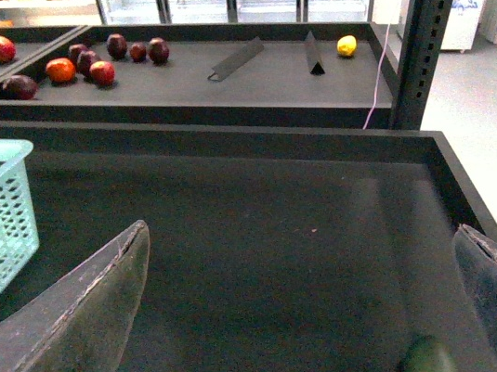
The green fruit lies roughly 16 in from the fingertips.
